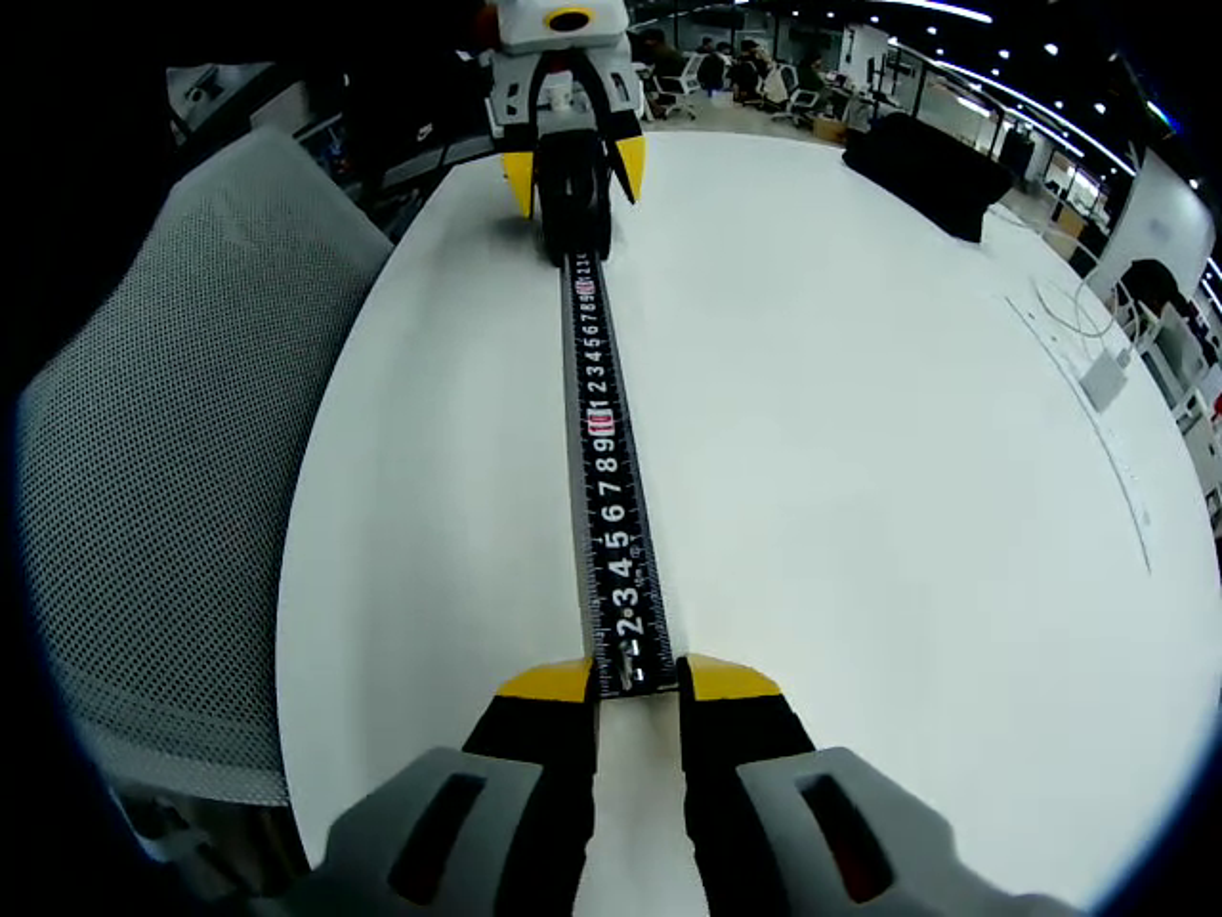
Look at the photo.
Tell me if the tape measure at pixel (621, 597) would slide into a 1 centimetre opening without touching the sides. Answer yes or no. No
